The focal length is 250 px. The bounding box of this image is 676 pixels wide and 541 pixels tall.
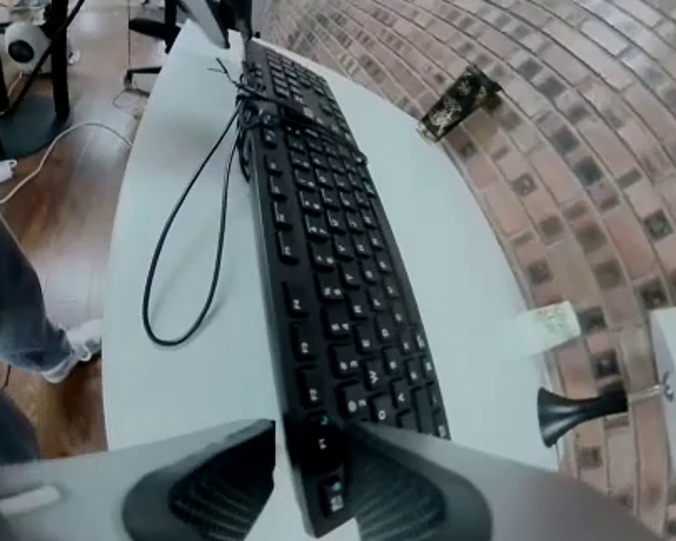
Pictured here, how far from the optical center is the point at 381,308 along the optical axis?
0.153 m

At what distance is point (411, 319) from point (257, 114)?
0.190 meters

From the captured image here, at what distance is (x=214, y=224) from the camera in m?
0.141

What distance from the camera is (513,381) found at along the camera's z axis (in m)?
0.282

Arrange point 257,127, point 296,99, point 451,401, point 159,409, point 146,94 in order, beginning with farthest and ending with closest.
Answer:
point 146,94 > point 296,99 > point 451,401 > point 257,127 > point 159,409

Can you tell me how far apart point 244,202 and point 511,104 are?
638 mm

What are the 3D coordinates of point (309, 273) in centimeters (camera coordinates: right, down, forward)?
(-1.5, 0.1, 13.1)

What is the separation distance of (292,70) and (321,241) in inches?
10.07

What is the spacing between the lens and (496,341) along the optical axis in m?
0.294

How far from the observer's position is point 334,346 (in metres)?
0.118

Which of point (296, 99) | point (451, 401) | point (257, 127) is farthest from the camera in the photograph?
point (296, 99)

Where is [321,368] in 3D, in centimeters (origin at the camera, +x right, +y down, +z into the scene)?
(-0.7, 4.5, 10.9)

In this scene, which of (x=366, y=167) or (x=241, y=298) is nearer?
(x=241, y=298)

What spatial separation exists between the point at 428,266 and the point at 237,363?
21.6cm

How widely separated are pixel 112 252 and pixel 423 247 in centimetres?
27.3

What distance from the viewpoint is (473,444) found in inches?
7.30

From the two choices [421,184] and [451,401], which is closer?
[451,401]

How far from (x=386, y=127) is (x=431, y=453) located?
46.9 centimetres

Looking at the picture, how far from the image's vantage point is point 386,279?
17.1 cm

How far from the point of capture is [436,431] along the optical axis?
0.145 meters

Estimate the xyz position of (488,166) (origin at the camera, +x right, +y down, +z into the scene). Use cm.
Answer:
(34.0, -23.8, 52.1)

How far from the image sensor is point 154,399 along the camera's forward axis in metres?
0.083

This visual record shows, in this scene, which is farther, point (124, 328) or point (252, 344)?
point (252, 344)
